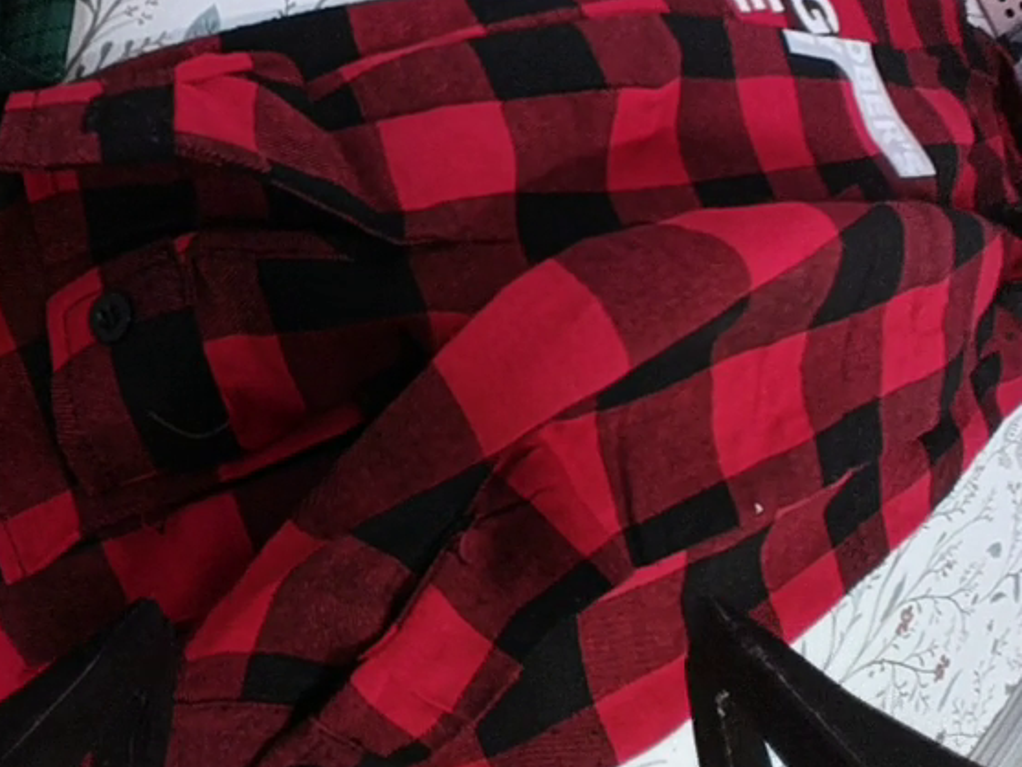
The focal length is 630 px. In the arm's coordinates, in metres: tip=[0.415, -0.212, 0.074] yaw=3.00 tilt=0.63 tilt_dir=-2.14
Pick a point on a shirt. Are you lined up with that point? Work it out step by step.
Shirt: pixel (454, 334)
Spot straight below the gripper: (372, 567)
Offset right in the image ≈ 0.017 m
Offset up in the image ≈ 0.054 m
Image right, in the arm's axes = (cos(yaw), sin(yaw)) = (cos(3.00), sin(3.00)) = (-0.990, 0.141)
Image up, in the arm's axes = (-sin(yaw), cos(yaw)) = (-0.141, -0.990)
Move = offset right × image right + offset up × image up = 0.017 × (-0.990, 0.141) + 0.054 × (-0.141, -0.990) = (-0.024, -0.051) m
Goal = tip + move = (0.415, -0.212) + (-0.024, -0.051) = (0.391, -0.263) m
Distance to move = √((-0.024)² + (-0.051)²) = 0.056 m
Lined up (within 0.02 m)? 0.056 ≥ 0.02, so no
